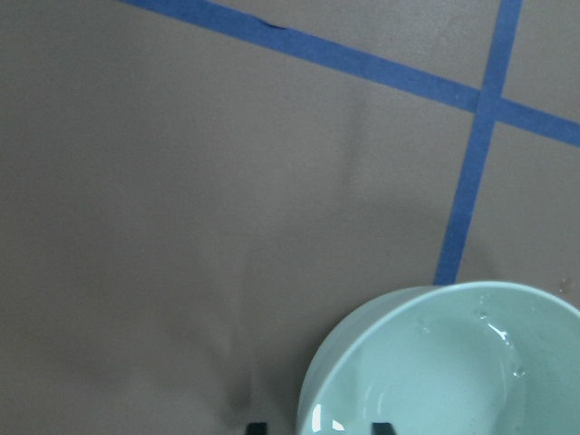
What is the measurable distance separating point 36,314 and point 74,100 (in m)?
0.077

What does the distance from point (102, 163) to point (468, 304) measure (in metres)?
0.147

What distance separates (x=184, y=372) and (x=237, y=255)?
4.9cm

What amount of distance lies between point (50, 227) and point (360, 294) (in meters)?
0.118

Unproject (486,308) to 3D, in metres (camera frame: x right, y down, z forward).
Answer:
(0.076, 0.035, 0.163)

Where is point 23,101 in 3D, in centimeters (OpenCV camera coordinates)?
(-9.2, -4.1, 14.5)

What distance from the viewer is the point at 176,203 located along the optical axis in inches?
6.11

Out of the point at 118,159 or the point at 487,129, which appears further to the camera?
the point at 487,129

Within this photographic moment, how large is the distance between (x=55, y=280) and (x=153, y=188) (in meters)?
0.047

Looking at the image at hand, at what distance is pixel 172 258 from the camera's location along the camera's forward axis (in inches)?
6.14

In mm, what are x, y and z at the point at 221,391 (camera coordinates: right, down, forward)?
(-26, 66, 161)

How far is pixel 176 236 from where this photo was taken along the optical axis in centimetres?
15.6

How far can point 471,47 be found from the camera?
0.172 m

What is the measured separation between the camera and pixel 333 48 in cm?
16.2

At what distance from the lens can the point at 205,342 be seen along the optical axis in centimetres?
15.9

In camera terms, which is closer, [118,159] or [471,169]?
[118,159]

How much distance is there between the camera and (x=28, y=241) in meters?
0.148

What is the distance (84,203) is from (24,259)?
0.093 ft

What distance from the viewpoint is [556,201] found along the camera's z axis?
0.597 feet

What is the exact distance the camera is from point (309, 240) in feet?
0.539
